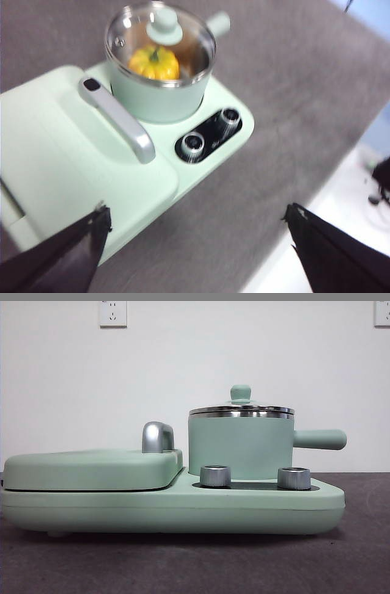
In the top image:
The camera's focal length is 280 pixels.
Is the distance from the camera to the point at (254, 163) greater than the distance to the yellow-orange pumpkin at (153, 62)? Yes
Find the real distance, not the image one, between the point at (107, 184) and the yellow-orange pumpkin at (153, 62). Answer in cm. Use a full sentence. From the point at (107, 184) to the yellow-orange pumpkin at (153, 62) it is 19.5 cm.
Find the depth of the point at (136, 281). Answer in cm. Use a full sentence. Relative to the camera, the point at (136, 281) sits at a depth of 36.7 cm.
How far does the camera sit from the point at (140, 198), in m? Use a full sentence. Looking through the camera, the point at (140, 198) is about 0.332 m away.
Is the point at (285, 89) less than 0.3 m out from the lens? No
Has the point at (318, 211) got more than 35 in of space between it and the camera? No
